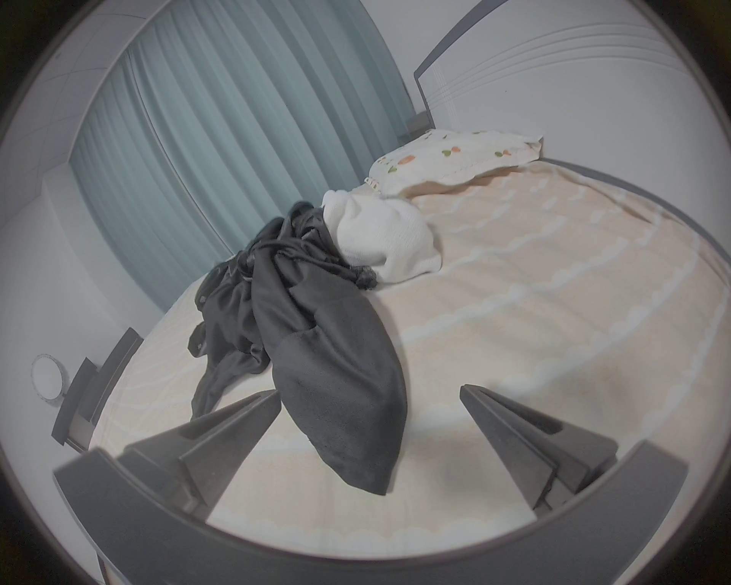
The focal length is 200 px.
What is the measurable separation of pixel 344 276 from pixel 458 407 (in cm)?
19.0

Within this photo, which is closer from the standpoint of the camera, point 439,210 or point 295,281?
point 295,281

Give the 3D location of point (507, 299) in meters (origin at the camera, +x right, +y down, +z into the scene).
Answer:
(0.134, 0.007, 0.161)

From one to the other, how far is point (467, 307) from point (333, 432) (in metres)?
0.158

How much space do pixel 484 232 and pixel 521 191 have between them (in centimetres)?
16.9

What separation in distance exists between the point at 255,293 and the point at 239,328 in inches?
2.59

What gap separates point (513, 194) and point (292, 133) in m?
1.342

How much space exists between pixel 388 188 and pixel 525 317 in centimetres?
41.2

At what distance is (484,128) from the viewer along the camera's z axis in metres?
0.455

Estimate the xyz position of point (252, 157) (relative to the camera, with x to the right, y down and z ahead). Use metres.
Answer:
(-0.770, -0.925, 1.079)

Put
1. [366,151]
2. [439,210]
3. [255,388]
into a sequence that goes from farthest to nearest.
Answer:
[366,151] → [439,210] → [255,388]

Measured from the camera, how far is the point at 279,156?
3.610 ft

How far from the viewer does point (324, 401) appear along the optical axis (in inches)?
5.41

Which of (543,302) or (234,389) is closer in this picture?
(543,302)

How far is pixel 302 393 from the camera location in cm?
14.7

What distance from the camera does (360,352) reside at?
0.161 m

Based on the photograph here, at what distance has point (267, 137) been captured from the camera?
1012 millimetres

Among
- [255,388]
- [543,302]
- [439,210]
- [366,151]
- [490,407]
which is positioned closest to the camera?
[490,407]

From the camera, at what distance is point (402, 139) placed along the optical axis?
1.139 m

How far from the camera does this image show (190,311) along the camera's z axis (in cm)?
64.4

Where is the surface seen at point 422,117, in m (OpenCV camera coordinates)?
(0.325, -0.981, 0.854)

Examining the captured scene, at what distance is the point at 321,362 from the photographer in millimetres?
163
